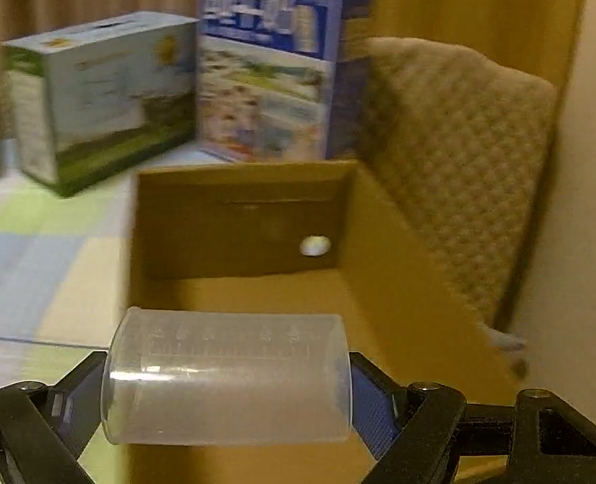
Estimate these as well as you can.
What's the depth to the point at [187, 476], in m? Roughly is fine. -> 0.33 m
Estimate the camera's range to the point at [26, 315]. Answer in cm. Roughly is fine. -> 45 cm
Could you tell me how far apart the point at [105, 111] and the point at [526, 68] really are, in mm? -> 691 mm
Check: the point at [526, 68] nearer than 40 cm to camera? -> nope
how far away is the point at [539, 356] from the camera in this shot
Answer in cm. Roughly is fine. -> 90 cm
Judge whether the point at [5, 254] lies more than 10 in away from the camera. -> yep
